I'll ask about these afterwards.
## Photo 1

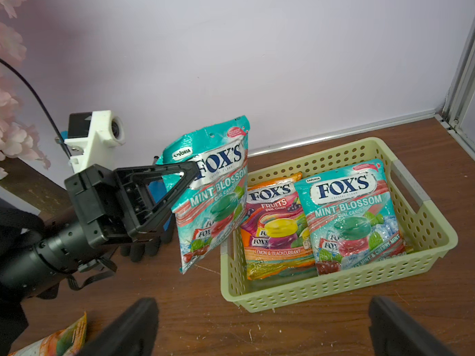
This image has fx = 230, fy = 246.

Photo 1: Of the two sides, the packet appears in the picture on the right.
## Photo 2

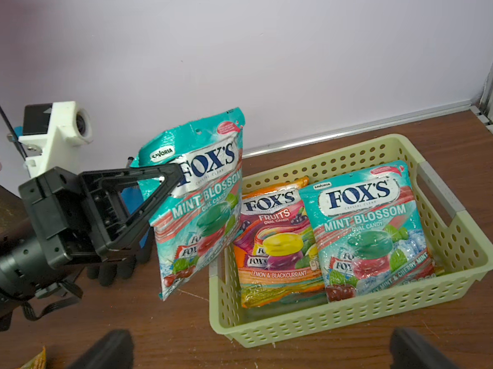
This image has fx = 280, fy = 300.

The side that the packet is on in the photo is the right.
